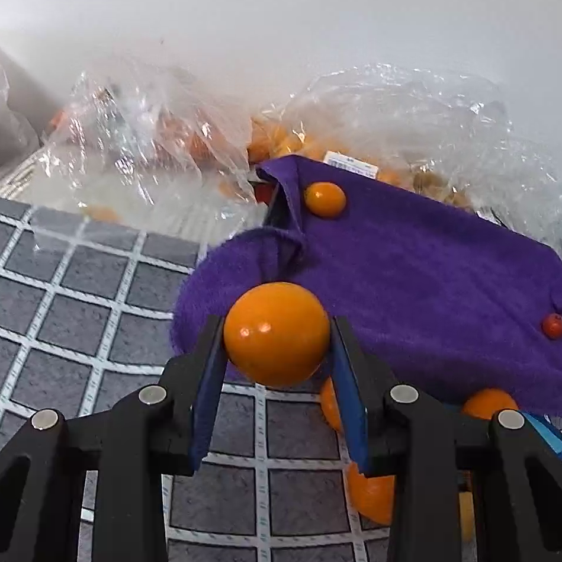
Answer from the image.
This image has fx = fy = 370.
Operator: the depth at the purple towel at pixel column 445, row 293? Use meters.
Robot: About 0.274 m.
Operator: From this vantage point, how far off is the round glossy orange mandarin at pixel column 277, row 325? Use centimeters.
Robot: About 10.2 cm.
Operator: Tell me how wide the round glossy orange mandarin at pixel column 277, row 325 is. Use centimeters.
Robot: About 3.2 cm.
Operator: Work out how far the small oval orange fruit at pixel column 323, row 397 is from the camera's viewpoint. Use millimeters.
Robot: About 165 mm.
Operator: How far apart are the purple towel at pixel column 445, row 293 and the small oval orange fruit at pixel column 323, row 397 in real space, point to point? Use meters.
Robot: About 0.161 m.
